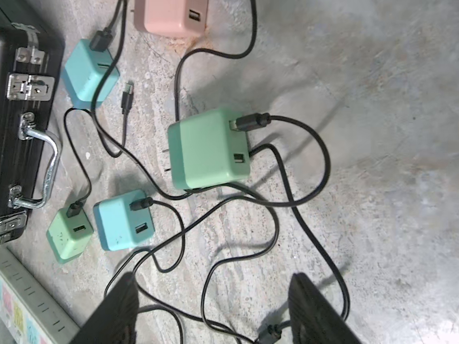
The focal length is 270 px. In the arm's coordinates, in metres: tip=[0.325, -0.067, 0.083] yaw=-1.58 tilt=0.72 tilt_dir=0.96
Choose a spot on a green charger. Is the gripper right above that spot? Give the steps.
Green charger: pixel (208, 147)
Going straight down, the gripper lands at: (293, 214)
Offset right in the image ≈ -0.042 m
Offset up in the image ≈ 0.037 m
Image right, in the arm's axes = (cos(yaw), sin(yaw)) = (cos(-1.58), sin(-1.58)) = (-0.009, -1.000)
Image up, in the arm's axes = (-sin(yaw), cos(yaw)) = (1.000, -0.009)
Move = offset right · image right + offset up · image up = -0.042 · (-0.009, -1.000) + 0.037 · (1.000, -0.009) = (0.037, 0.042) m
Target = tip + move = (0.325, -0.067) + (0.037, 0.042) = (0.362, -0.025) m
Length of the move = √(0.037² + 0.042²) = 0.056 m
Lined up (within 0.02 m)? 0.056 ≥ 0.02, so no
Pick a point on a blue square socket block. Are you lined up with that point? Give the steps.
Blue square socket block: pixel (125, 226)
Going straight down, the gripper lands at: (293, 214)
Offset right in the image ≈ -0.128 m
Offset up in the image ≈ -0.030 m
Image right, in the arm's axes = (cos(yaw), sin(yaw)) = (cos(-1.58), sin(-1.58)) = (-0.009, -1.000)
Image up, in the arm's axes = (-sin(yaw), cos(yaw)) = (1.000, -0.009)
Move = offset right · image right + offset up · image up = -0.128 · (-0.009, -1.000) + (-0.030) · (1.000, -0.009) = (-0.029, 0.128) m
Target = tip + move = (0.325, -0.067) + (-0.029, 0.128) = (0.296, 0.061) m
Length of the move = √((-0.029)² + 0.128²) = 0.131 m
Lined up (within 0.02 m)? 0.131 ≥ 0.02, so no
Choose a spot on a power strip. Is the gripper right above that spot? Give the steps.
Power strip: pixel (41, 327)
Going straight down, the gripper lands at: (293, 214)
Offset right in the image ≈ -0.294 m
Offset up in the image ≈ -0.190 m
Image right, in the arm's axes = (cos(yaw), sin(yaw)) = (cos(-1.58), sin(-1.58)) = (-0.009, -1.000)
Image up, in the arm's axes = (-sin(yaw), cos(yaw)) = (1.000, -0.009)
Move = offset right · image right + offset up · image up = -0.294 · (-0.009, -1.000) + (-0.190) · (1.000, -0.009) = (-0.187, 0.296) m
Target = tip + move = (0.325, -0.067) + (-0.187, 0.296) = (0.138, 0.229) m
Length of the move = √((-0.187)² + 0.296²) = 0.350 m
Lined up (within 0.02 m)? 0.350 ≥ 0.02, so no
